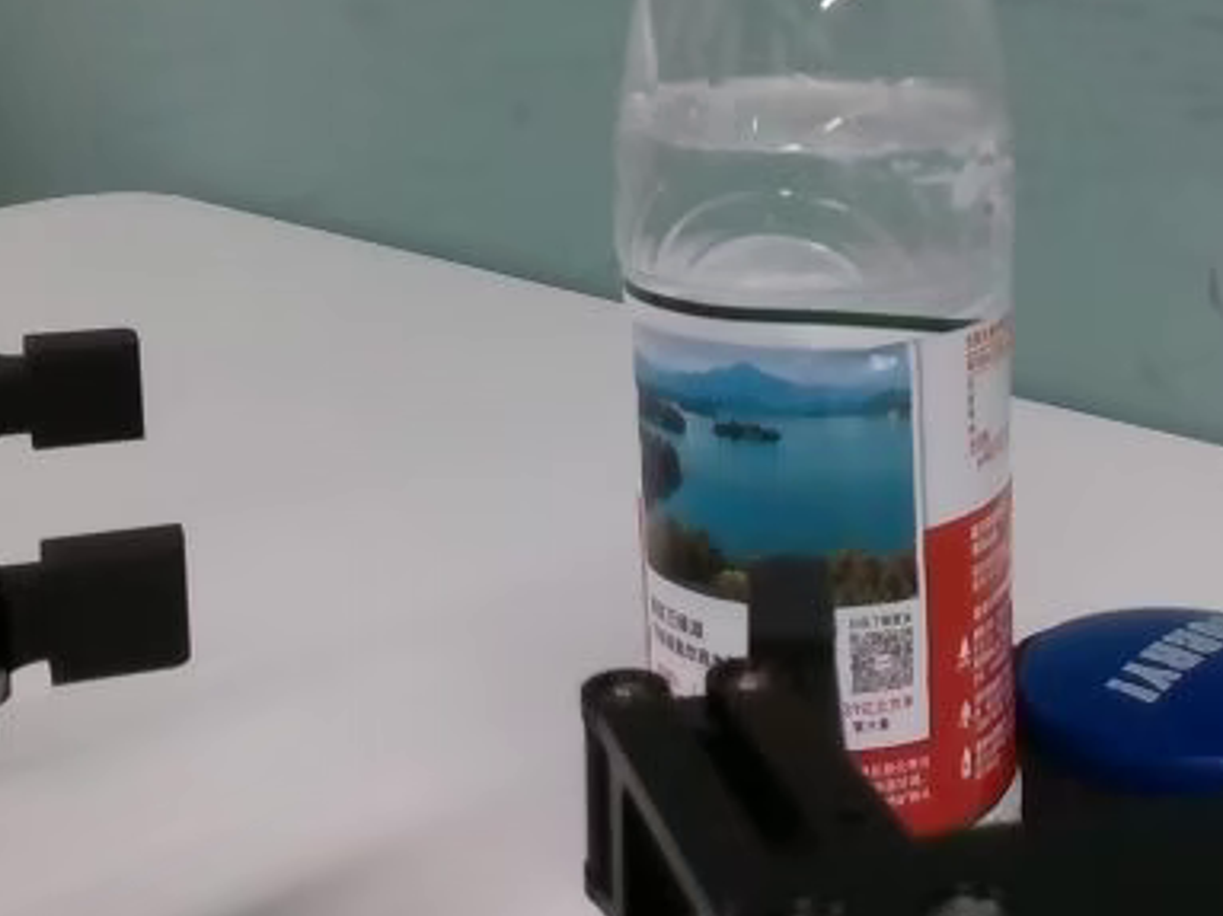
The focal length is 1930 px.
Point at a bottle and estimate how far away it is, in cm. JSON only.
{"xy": [812, 116], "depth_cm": 28.3}
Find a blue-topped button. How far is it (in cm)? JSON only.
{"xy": [1151, 700], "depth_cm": 35.5}
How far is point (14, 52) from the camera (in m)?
1.109
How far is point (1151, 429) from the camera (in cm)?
59.4
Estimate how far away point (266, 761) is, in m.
0.426
